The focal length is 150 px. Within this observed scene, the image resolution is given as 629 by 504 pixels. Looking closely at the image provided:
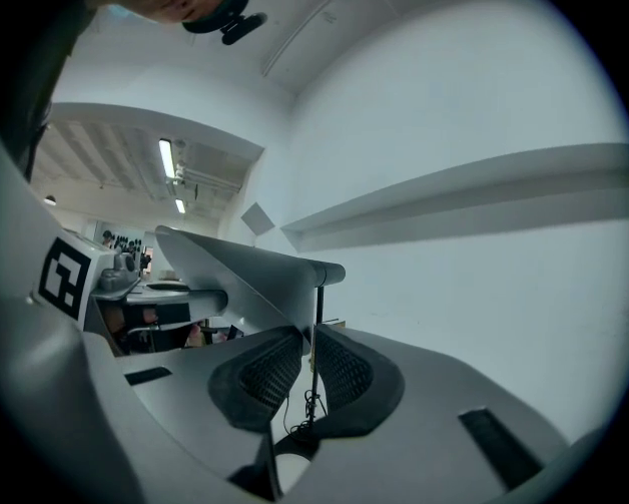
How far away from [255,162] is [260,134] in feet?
0.788

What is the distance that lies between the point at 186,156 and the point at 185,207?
123.49 inches

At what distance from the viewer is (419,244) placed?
0.478m

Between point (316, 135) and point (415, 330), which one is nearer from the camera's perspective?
point (415, 330)

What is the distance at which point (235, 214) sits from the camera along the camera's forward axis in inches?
108.14

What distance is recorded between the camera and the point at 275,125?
1.091 m

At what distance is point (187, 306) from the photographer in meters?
0.106

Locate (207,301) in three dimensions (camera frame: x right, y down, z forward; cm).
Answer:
(-10.1, 4.7, 12.2)

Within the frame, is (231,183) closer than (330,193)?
No

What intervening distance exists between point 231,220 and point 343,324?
10.494 ft

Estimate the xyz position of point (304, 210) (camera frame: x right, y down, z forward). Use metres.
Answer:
(-0.050, -0.217, 0.777)

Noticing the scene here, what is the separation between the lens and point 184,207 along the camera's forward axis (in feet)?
14.156

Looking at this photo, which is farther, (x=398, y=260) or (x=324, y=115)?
(x=324, y=115)

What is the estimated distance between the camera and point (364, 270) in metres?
0.643

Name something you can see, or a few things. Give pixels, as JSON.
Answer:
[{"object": "shade", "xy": [244, 272]}]

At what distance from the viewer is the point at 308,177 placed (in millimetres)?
793

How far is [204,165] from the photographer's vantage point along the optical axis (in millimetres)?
2548

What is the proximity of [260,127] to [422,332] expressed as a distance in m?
1.648
